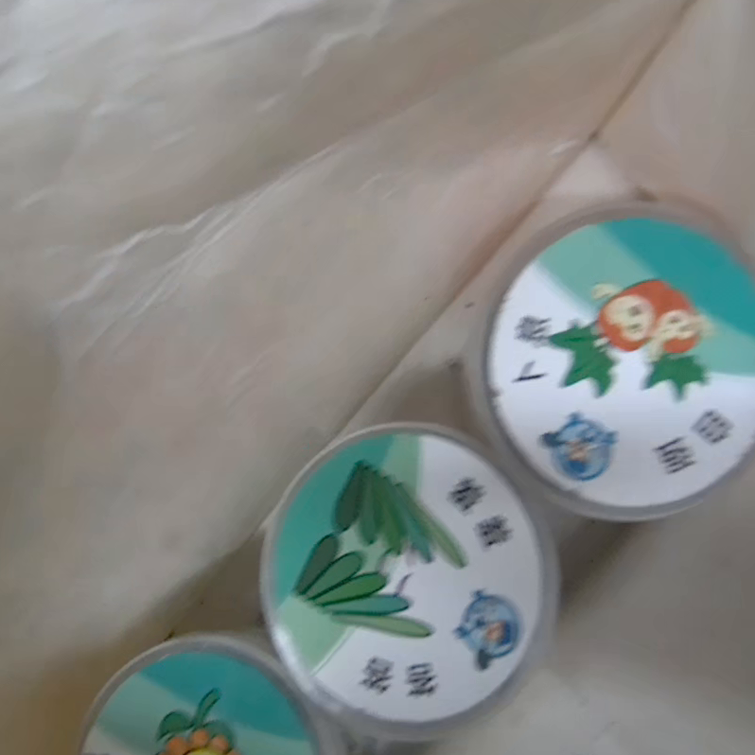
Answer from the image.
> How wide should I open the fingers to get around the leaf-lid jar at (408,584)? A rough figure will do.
8 centimeters.
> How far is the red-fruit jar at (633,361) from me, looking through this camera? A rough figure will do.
17 centimeters.
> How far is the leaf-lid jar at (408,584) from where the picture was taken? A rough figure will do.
18 centimeters.
